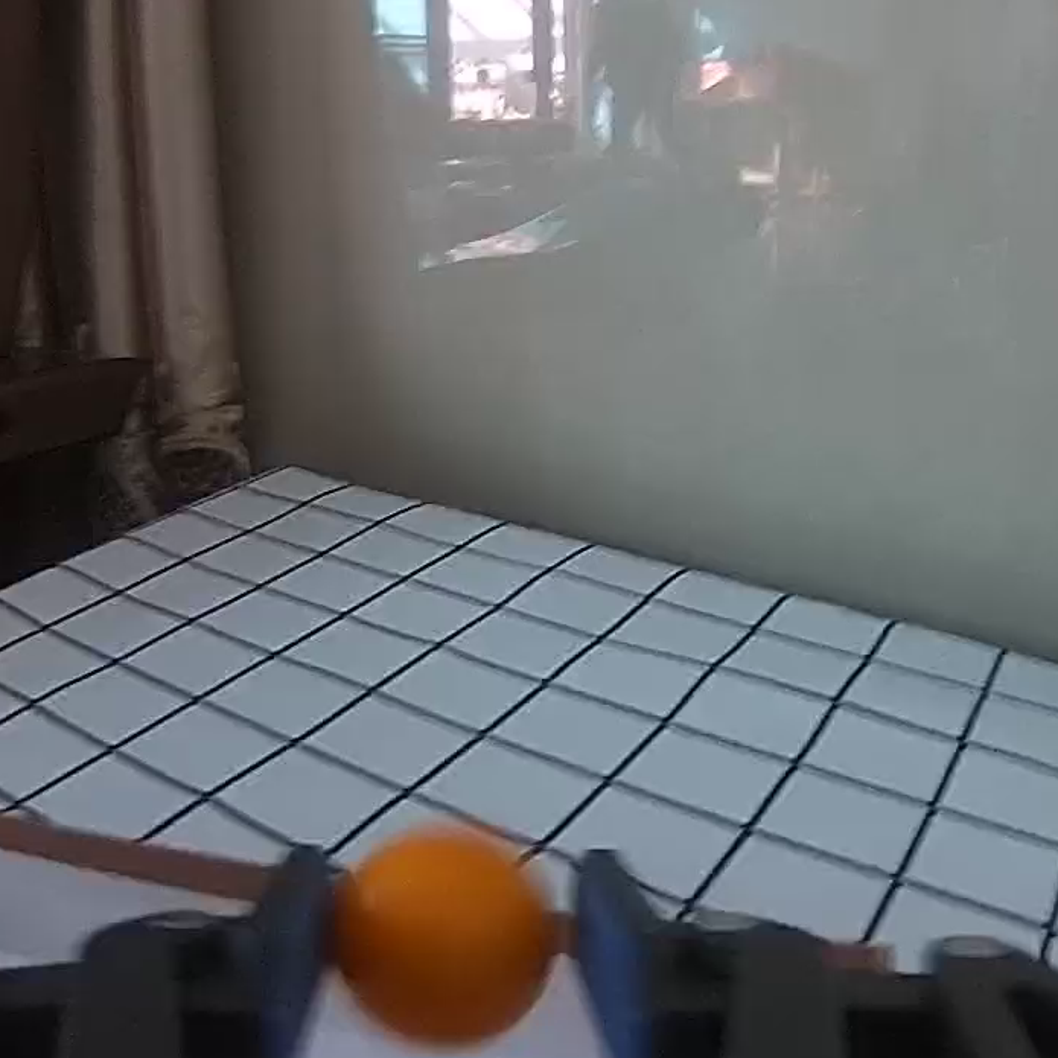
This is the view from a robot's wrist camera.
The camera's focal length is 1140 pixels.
Hey, how wide's the smooth orange fruit at pixel [443, 927]?
Answer:
I'd estimate 0.025 m.
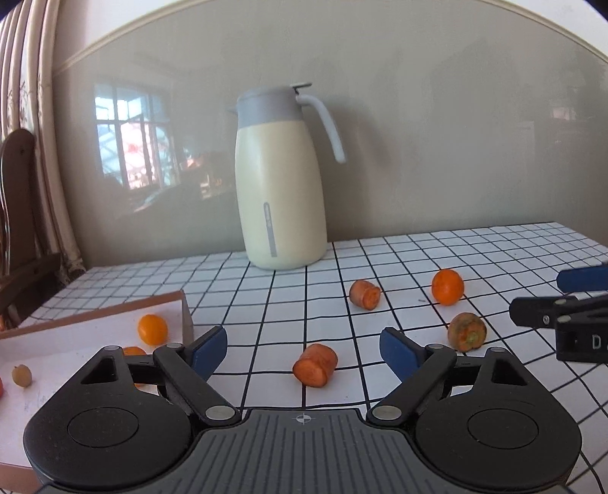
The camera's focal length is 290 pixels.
Hey, how wide's the orange carrot chunk at pixel [315, 366]?
Answer:
I'd estimate 0.028 m.
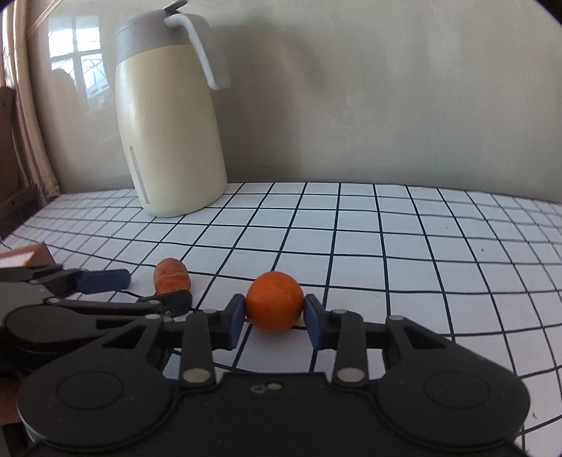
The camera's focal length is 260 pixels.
Hey, how wide's the small orange at pixel [276, 297]?
Answer:
I'd estimate 0.031 m.
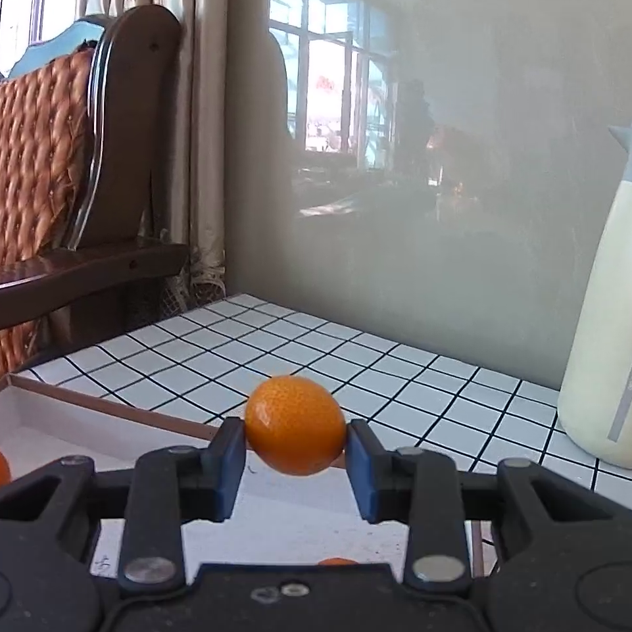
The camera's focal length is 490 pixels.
Hey, how wide's the yellow-orange citrus fruit at pixel [294, 423]?
Answer:
I'd estimate 0.032 m.
